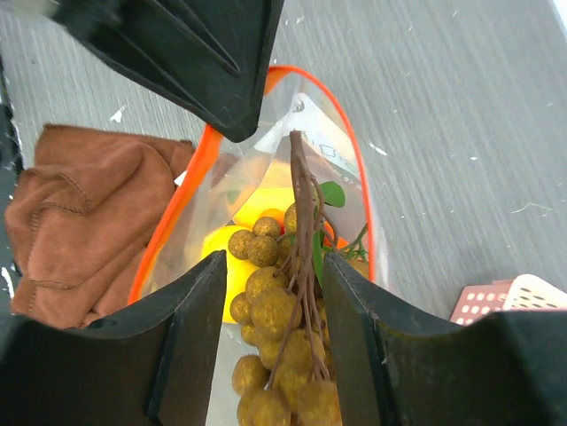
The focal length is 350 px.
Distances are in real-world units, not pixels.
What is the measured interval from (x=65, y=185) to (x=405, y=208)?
348 millimetres

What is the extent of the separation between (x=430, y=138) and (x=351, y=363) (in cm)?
39.1

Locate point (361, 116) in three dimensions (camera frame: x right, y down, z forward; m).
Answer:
(0.098, -0.119, 0.411)

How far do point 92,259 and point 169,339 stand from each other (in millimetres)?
267

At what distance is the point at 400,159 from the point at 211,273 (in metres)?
0.347

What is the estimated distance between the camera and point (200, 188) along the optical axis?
0.552ft

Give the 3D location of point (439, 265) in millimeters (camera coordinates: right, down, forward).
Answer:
(182, 55, 391)

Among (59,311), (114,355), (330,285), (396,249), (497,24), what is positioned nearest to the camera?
(114,355)

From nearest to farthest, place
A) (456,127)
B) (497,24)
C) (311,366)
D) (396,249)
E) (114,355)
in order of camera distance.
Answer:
(114,355), (311,366), (396,249), (456,127), (497,24)

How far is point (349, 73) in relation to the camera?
0.420 m

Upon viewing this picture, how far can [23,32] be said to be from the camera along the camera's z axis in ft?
1.224

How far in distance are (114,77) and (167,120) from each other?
0.076 m

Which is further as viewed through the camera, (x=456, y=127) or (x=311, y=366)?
(x=456, y=127)

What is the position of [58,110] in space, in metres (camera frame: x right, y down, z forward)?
(-0.233, -0.112, 0.363)

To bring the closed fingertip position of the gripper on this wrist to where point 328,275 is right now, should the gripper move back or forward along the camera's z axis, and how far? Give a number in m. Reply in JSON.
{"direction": "back", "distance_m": 0.020}

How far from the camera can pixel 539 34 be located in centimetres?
47.2

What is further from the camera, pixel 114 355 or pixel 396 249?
pixel 396 249

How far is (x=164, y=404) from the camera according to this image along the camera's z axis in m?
0.070

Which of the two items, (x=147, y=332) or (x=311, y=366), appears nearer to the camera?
(x=147, y=332)

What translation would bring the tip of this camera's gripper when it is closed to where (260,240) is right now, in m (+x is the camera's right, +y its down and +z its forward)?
(-0.010, -0.003, 0.070)

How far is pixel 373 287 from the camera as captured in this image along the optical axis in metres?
0.101

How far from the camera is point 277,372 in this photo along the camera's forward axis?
0.582 ft

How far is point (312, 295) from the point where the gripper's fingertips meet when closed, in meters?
0.047

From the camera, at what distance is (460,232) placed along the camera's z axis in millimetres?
403

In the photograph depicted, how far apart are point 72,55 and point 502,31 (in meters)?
0.540

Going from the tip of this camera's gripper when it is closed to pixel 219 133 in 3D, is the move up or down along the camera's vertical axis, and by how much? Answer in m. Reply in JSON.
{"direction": "up", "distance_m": 0.055}

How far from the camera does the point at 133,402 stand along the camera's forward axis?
6.1 cm
